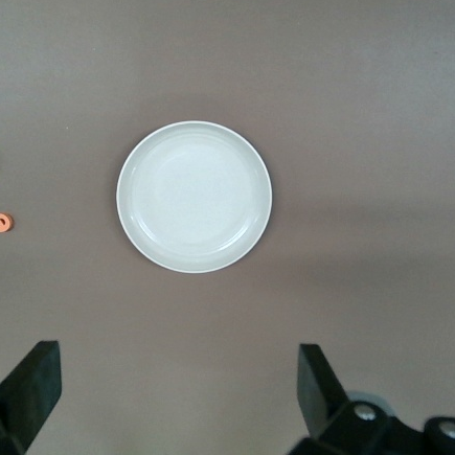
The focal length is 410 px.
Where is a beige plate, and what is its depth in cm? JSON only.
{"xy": [194, 196], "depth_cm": 53.8}
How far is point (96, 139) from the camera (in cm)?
52.2
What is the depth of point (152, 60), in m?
0.503
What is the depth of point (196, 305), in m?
0.575
